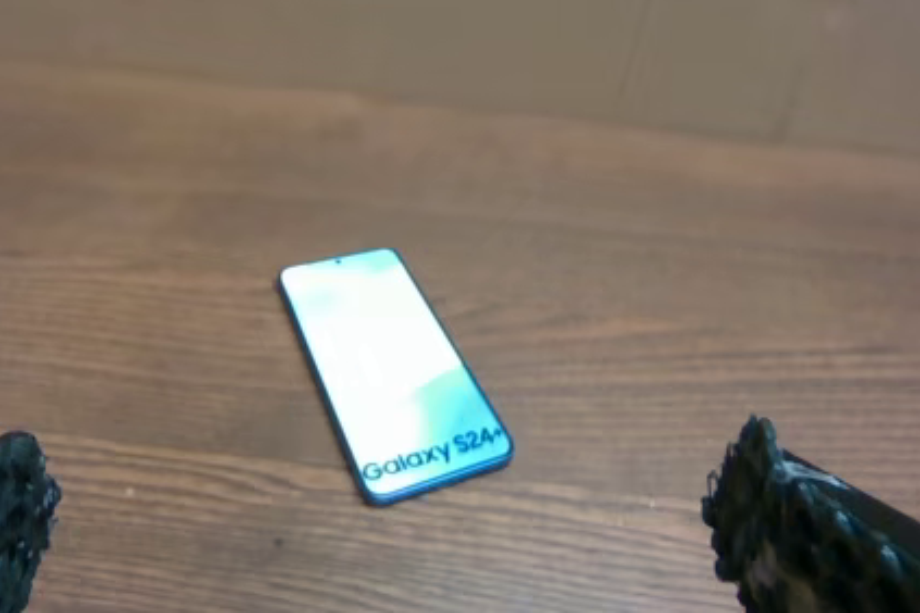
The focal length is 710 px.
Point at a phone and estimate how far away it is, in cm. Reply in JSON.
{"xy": [420, 429], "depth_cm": 33.4}
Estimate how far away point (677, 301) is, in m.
0.435
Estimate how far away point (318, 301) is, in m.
0.398
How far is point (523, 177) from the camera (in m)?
0.538
